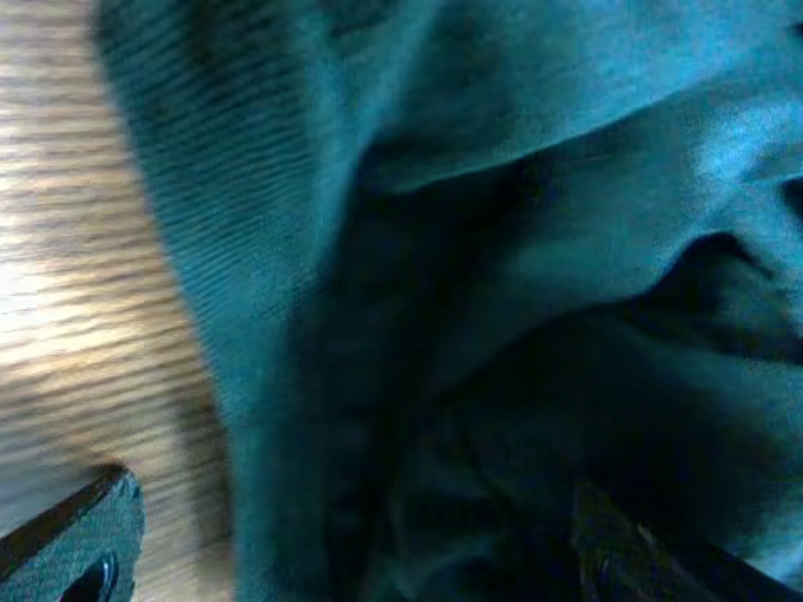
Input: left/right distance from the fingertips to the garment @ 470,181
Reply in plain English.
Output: The lateral offset of the garment @ 470,181 from the gripper fingertips is 19 millimeters to the right.
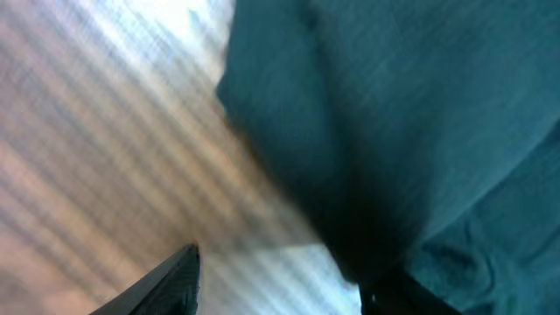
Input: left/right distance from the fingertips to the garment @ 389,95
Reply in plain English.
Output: The lateral offset of the garment @ 389,95 from the gripper fingertips is 35 millimeters to the right.
